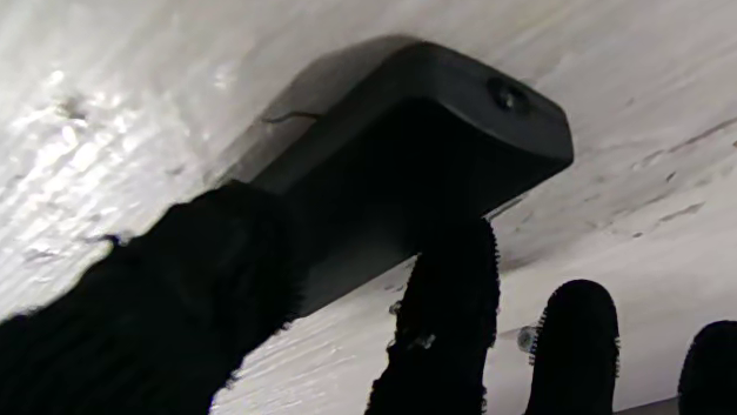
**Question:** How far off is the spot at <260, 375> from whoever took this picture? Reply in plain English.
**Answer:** Somewhere near 10.4 inches.

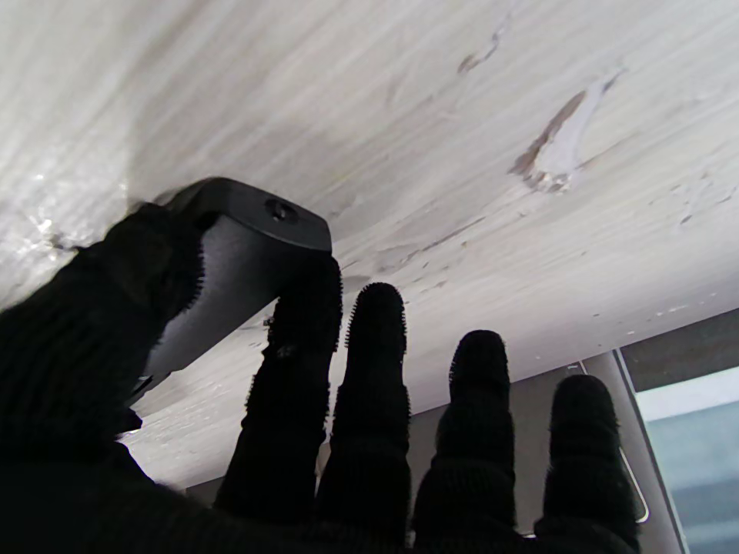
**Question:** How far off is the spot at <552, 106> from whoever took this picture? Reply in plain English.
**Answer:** Somewhere near 4.0 inches.

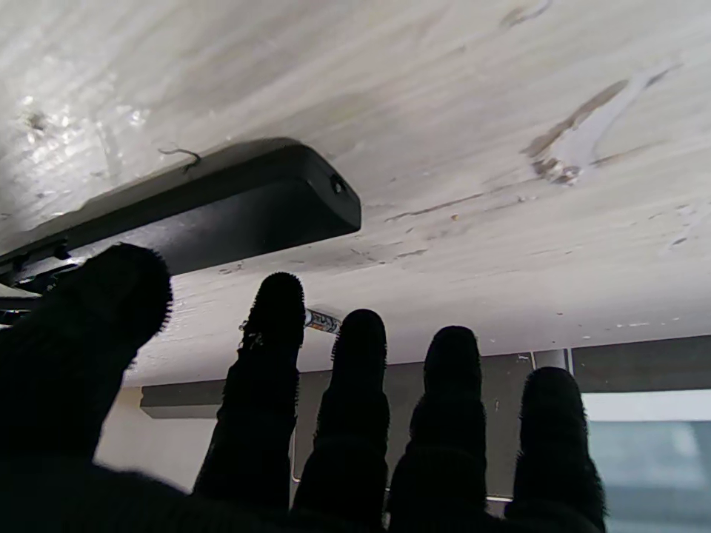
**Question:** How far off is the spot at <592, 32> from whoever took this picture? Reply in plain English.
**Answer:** Somewhere near 3.1 inches.

